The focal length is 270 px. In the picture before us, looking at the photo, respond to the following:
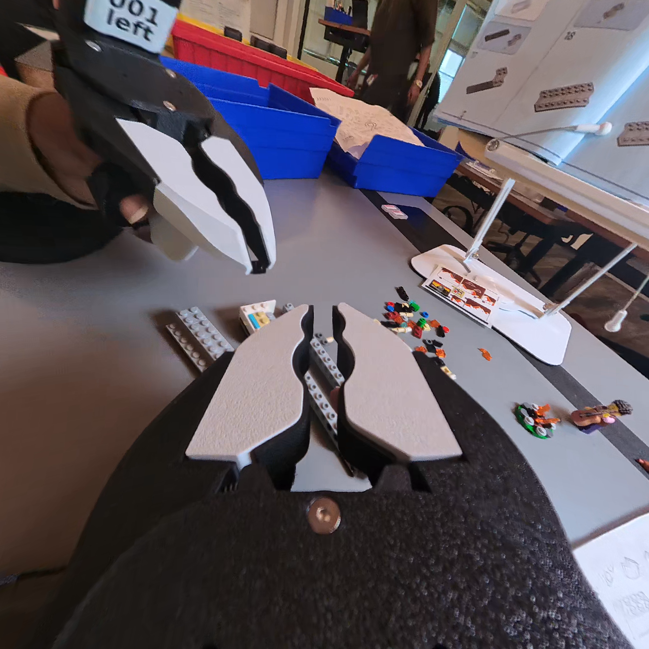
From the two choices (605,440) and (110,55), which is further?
(605,440)

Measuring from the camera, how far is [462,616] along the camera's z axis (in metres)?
0.04

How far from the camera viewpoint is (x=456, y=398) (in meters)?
0.08

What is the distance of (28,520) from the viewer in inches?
4.79

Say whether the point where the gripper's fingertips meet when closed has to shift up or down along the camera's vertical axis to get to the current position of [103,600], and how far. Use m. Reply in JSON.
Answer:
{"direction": "down", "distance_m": 0.049}

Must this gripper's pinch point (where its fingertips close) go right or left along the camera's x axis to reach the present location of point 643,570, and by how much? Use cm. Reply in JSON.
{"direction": "right", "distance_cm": 20.5}

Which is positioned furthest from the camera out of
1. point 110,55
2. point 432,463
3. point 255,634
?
point 110,55

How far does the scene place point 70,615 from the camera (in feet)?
0.14

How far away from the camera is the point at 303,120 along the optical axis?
1.393ft

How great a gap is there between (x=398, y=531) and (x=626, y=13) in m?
0.44

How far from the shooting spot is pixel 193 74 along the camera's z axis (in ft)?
1.51

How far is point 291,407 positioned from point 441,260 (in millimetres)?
429

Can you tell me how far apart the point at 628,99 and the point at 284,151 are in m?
0.40

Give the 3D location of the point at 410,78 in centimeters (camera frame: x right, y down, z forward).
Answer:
(70.6, -201.1, 222.6)

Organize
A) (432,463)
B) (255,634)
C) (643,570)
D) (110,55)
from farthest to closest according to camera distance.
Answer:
(643,570) > (110,55) > (432,463) > (255,634)

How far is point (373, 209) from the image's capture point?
0.52 metres

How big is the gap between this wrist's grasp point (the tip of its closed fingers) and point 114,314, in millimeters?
169

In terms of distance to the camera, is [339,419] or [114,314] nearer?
[339,419]

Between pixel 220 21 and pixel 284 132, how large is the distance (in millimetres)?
1086

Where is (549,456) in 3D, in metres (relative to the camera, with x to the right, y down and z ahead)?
(0.189, 0.111, 0.229)

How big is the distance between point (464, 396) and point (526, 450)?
21.4 centimetres

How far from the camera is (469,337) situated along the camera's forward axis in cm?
31.8

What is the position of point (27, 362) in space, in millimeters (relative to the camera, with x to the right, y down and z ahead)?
(-181, 23, 166)

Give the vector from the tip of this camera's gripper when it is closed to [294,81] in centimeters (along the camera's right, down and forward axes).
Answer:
(-7.0, -56.6, 49.8)

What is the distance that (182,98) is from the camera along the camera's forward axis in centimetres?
16.6

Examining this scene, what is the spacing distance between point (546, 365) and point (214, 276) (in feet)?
1.26

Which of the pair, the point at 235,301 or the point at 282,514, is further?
the point at 235,301
